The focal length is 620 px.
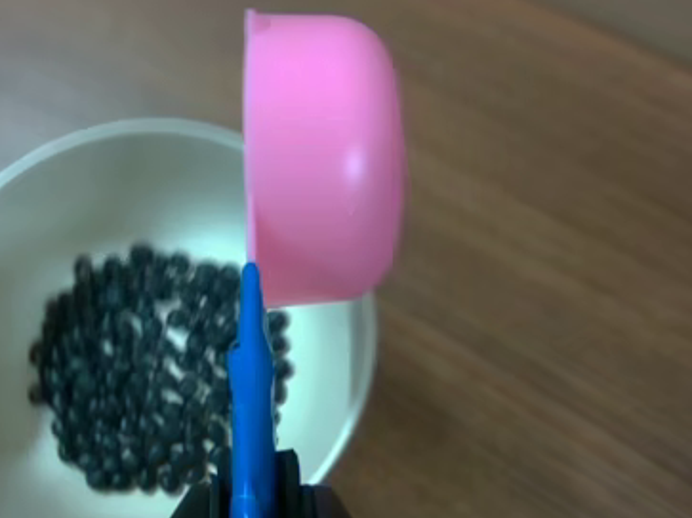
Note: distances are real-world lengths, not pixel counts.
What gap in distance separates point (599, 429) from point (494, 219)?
0.12 m

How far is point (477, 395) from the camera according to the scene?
31.7 centimetres

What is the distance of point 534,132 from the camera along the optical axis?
1.254 feet

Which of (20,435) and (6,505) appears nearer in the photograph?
(6,505)

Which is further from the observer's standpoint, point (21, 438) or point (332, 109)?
point (21, 438)

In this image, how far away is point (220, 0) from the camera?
0.41 m

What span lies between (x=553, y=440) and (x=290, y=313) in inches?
5.67

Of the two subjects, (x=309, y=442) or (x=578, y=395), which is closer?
(x=309, y=442)

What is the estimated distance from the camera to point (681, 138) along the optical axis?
388mm

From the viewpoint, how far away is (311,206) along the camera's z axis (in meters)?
0.13

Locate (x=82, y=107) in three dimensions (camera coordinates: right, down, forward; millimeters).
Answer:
(-163, -94, 368)

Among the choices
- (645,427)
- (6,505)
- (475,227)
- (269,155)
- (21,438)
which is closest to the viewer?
(269,155)

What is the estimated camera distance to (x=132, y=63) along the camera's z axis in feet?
1.26

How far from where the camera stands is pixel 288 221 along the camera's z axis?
0.13 meters

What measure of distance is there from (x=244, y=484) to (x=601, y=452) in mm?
277

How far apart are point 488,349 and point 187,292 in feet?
0.51

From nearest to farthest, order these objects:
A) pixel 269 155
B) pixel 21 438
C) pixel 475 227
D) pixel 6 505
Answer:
pixel 269 155, pixel 6 505, pixel 21 438, pixel 475 227

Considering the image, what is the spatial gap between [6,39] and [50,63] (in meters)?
0.04

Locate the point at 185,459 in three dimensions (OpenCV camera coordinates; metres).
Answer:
(-0.067, 0.085, 0.250)

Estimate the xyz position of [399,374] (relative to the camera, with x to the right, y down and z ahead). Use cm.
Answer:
(2.6, 5.9, 31.8)

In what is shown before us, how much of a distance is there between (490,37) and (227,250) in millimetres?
232

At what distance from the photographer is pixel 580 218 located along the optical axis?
0.36 metres

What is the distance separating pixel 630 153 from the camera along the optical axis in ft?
1.25
